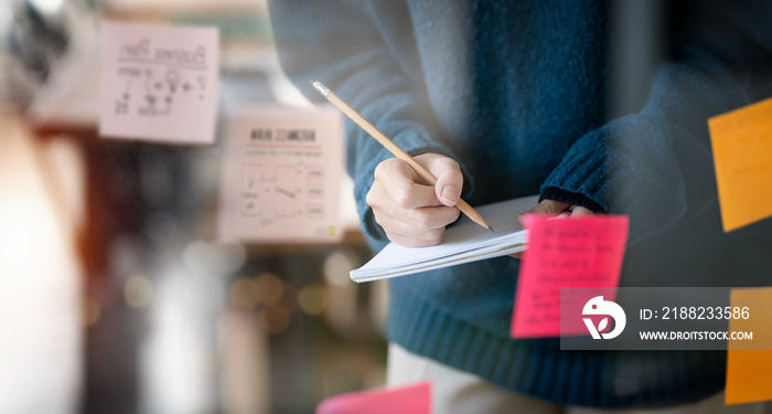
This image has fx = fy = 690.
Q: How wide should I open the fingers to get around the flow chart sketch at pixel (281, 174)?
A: About 9.8 cm.
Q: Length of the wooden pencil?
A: About 15.8 cm.
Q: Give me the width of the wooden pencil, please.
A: About 0.6 cm.
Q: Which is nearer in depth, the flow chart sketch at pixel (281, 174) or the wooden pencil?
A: The wooden pencil.
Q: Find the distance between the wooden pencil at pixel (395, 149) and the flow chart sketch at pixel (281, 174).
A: About 13.5 cm.
